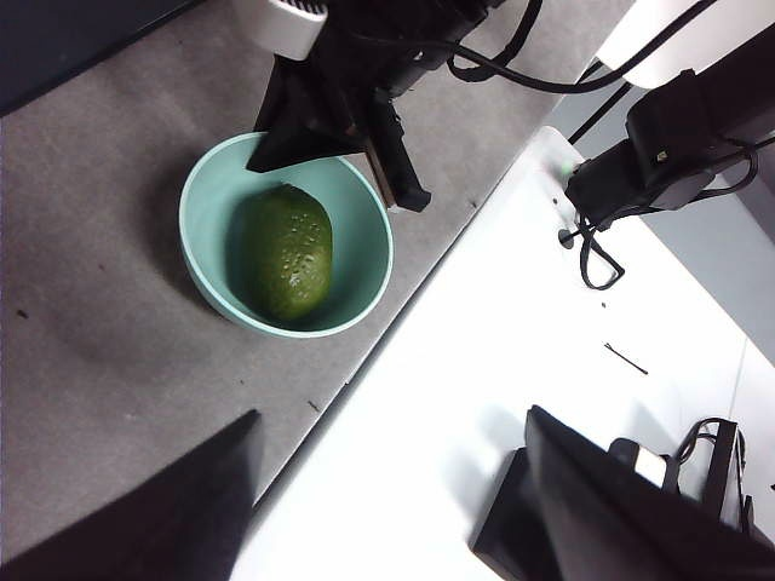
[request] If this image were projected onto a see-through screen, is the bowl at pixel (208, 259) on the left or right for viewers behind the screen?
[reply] right
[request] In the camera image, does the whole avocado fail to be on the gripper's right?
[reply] yes
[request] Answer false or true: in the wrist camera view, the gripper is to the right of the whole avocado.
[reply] true
